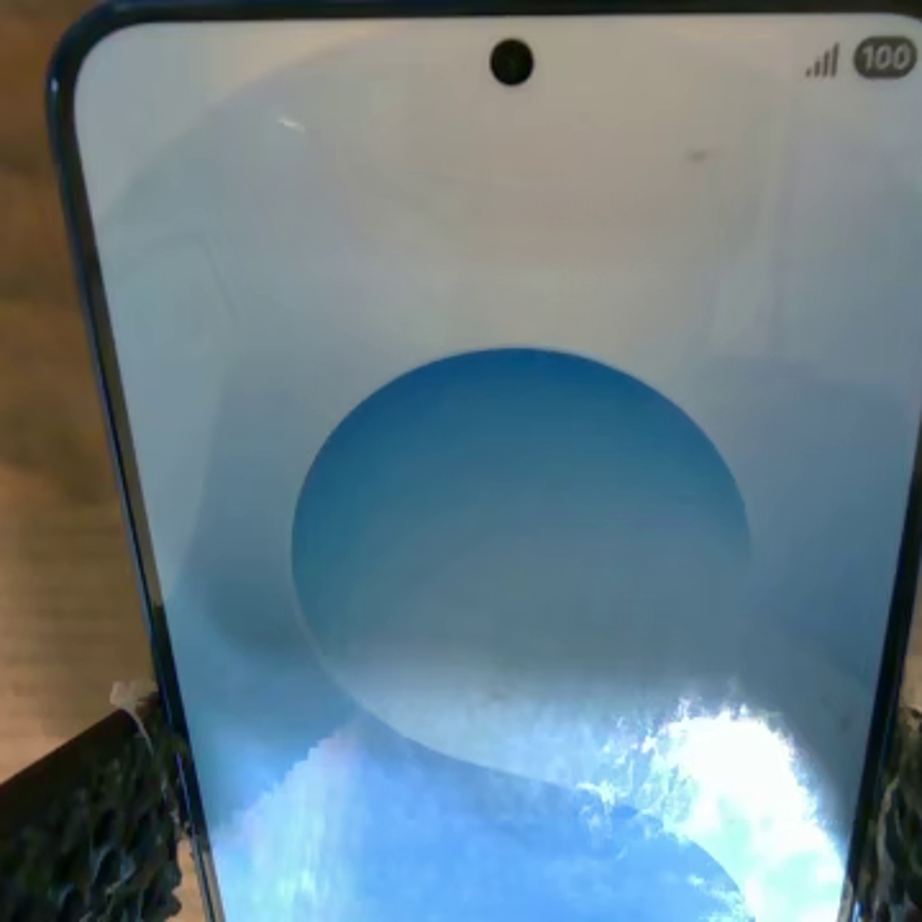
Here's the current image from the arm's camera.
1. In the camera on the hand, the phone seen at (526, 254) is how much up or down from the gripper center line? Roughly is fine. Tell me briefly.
2 inches up in the wrist view.
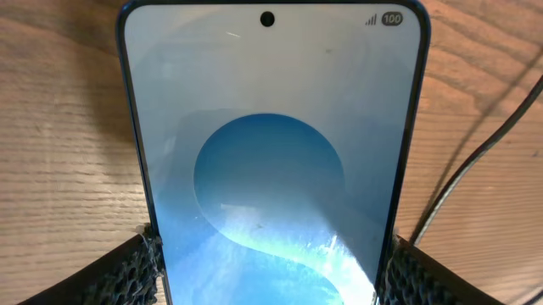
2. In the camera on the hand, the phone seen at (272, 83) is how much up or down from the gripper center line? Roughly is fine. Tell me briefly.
2 inches up in the wrist view.
